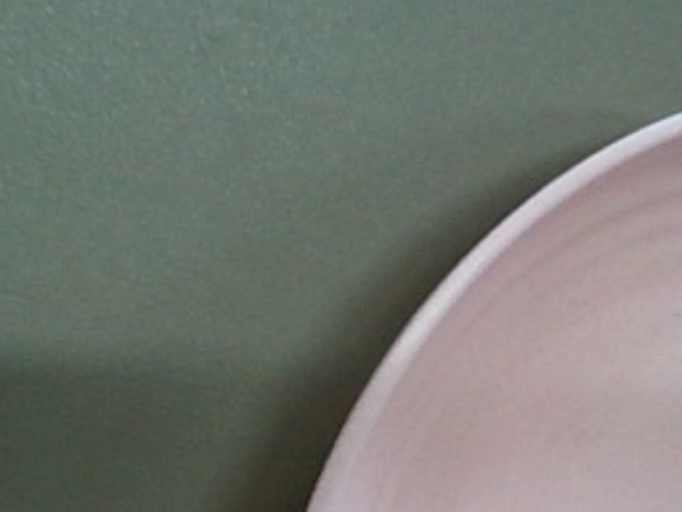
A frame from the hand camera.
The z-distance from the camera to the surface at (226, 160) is 0.162 meters.
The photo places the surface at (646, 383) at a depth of 0.176 meters.
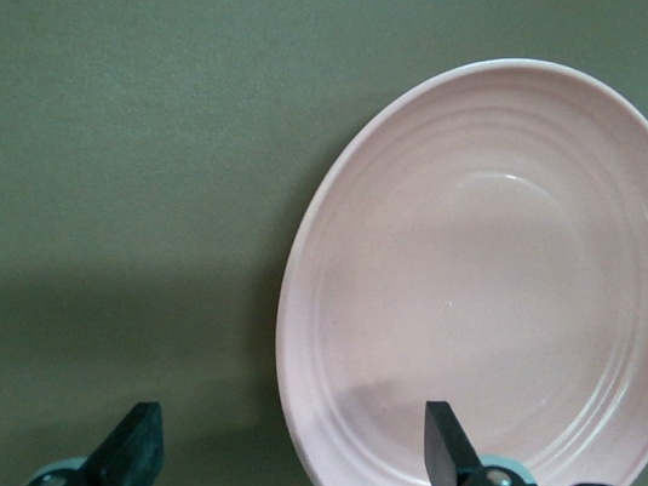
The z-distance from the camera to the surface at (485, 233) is 0.198 meters.
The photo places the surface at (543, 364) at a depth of 0.214 meters.
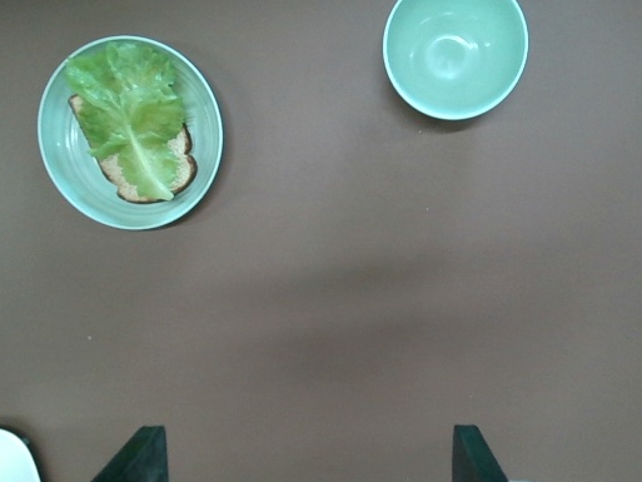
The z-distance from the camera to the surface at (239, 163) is 0.535 meters.
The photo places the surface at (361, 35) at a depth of 0.507 meters.
